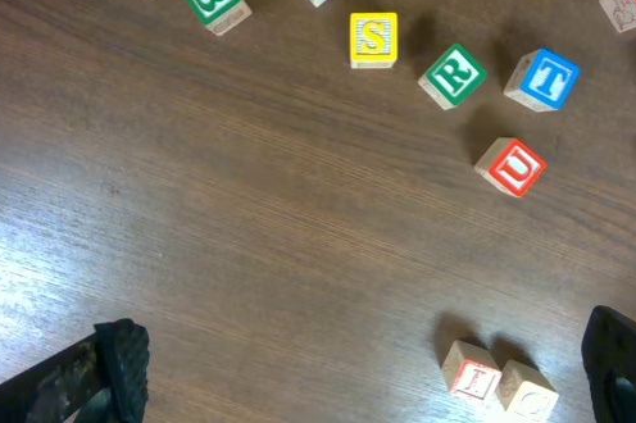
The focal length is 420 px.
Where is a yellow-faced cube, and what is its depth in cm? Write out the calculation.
Position in the image: (373, 26)
Endpoints: (350, 41), (396, 41)
Apparent size = 396 − 350 = 46 px
Real size ≈ 3.0 cm
Depth = focal length × real size / apparent size = 420 × 3.0 / 46 = 27.4 cm
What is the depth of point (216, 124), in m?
0.31
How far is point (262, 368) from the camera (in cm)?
33.3
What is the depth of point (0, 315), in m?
0.33
